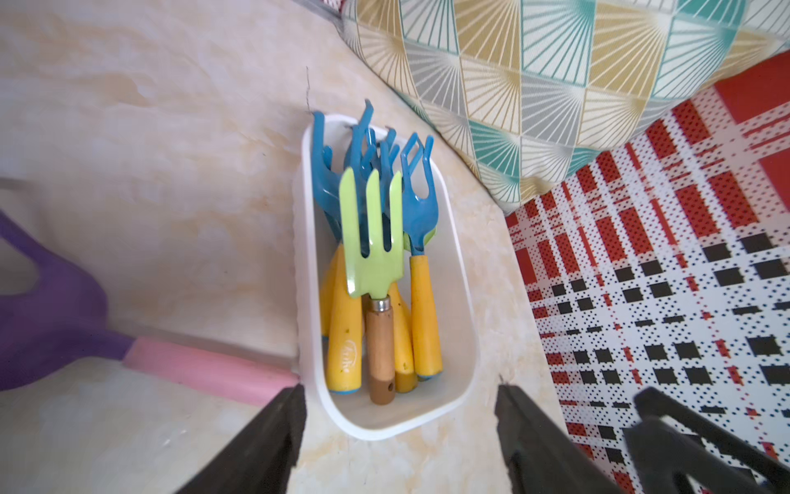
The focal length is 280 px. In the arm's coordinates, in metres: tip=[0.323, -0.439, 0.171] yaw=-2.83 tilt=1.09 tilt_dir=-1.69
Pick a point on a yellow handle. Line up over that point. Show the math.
Yellow handle: at (429, 367)
Spot straight below the gripper: (267, 397)
Offset right in the picture ≈ 0.117 m
Offset up in the picture ≈ 0.021 m
Picture right, in the arm's axes = (cos(yaw), sin(yaw)) = (cos(-2.83), sin(-2.83)) = (-0.952, -0.307)
Picture up, in the arm's axes = (-sin(yaw), cos(yaw)) = (0.307, -0.952)
Move = offset right × picture right + offset up × picture up = 0.117 × (-0.952, -0.307) + 0.021 × (0.307, -0.952) = (-0.105, -0.056) m
New position = tip + move = (0.323, -0.439) + (-0.105, -0.056) = (0.218, -0.495) m
Distance to move = √((-0.105)² + (-0.056)²) = 0.119 m
Lined up to begin with (within 0.02 m)? 0.119 ≥ 0.02, so no
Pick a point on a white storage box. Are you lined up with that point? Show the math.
White storage box: at (415, 402)
Spot straight below the gripper: (267, 397)
Offset right in the picture ≈ 0.111 m
Offset up in the picture ≈ -0.004 m
Picture right, in the arm's axes = (cos(yaw), sin(yaw)) = (cos(-2.83), sin(-2.83)) = (-0.952, -0.307)
Picture up, in the arm's axes = (-sin(yaw), cos(yaw)) = (0.307, -0.952)
Move = offset right × picture right + offset up × picture up = 0.111 × (-0.952, -0.307) + (-0.004) × (0.307, -0.952) = (-0.107, -0.030) m
New position = tip + move = (0.323, -0.439) + (-0.107, -0.030) = (0.216, -0.469) m
Distance to move = √((-0.107)² + (-0.030)²) = 0.111 m
Lined up (within 0.02 m)? 0.111 ≥ 0.02, so no
